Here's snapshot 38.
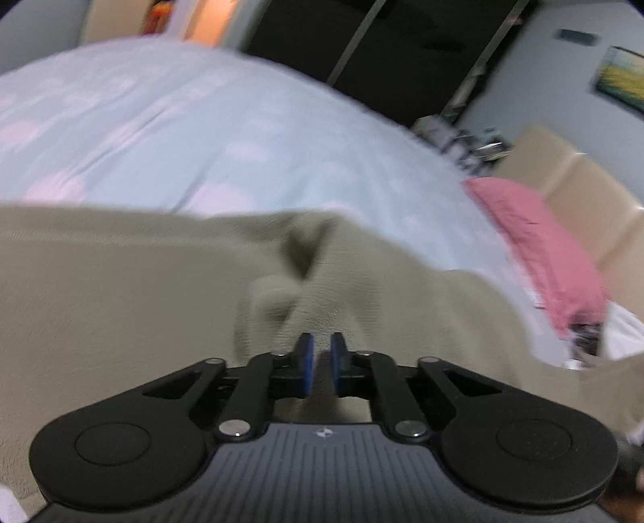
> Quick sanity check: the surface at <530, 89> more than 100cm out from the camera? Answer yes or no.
Yes.
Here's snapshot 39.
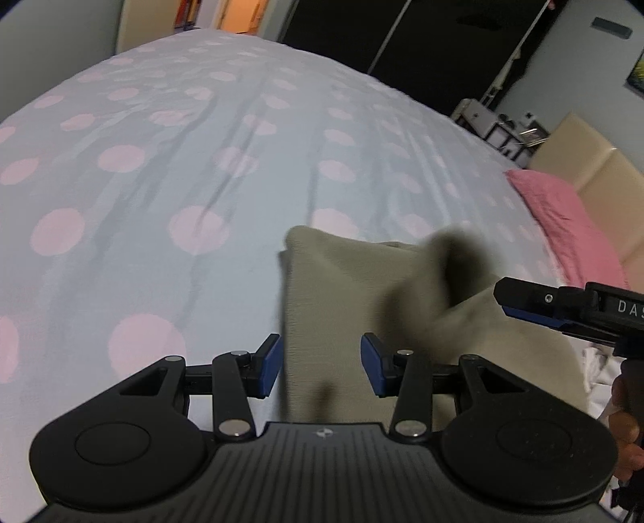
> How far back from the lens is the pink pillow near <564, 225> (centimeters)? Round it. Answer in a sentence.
The camera depth at the pink pillow near <564, 225> is 82cm.
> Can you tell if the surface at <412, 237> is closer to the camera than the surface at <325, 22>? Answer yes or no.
Yes.
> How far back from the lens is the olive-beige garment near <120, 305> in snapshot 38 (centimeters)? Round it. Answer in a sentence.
The photo places the olive-beige garment near <120, 305> in snapshot 38 at a depth of 16cm.
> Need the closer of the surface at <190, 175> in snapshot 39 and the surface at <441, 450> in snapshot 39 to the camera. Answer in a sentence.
Comparing how far the surface at <190, 175> in snapshot 39 and the surface at <441, 450> in snapshot 39 are from the camera, the nearer is the surface at <441, 450> in snapshot 39.
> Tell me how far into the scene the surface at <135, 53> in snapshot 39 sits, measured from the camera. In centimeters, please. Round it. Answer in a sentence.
As far as I can tell, the surface at <135, 53> in snapshot 39 is 60cm from the camera.
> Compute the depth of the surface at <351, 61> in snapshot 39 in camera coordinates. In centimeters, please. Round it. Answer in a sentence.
The distance from the camera to the surface at <351, 61> in snapshot 39 is 194cm.
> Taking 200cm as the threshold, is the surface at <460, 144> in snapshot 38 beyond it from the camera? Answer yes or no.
No.
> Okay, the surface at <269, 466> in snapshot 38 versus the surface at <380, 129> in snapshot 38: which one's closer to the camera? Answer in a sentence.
In the comparison between the surface at <269, 466> in snapshot 38 and the surface at <380, 129> in snapshot 38, the closer to the camera is the surface at <269, 466> in snapshot 38.
